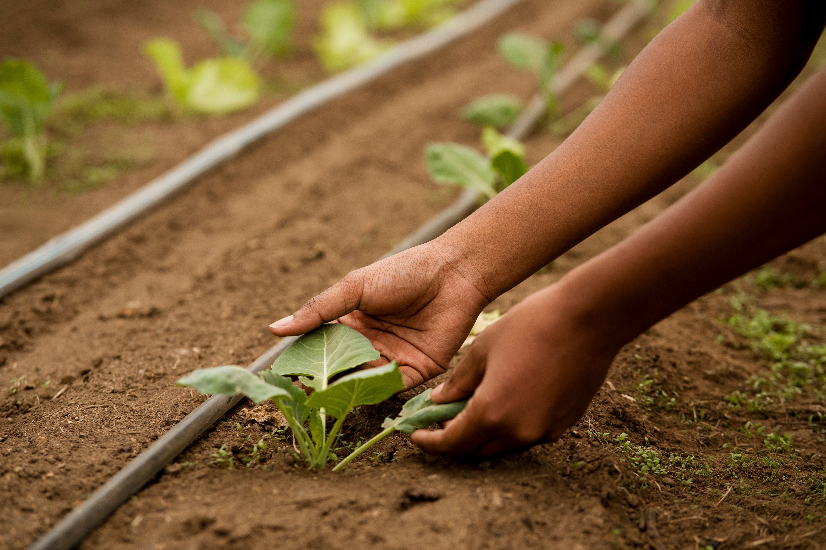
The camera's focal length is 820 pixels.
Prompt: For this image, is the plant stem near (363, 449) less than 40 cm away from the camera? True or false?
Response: False

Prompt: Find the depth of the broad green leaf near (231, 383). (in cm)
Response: 48.5 cm

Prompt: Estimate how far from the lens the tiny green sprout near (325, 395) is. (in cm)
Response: 50.8 cm

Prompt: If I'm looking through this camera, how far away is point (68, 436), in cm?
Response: 56.7 cm

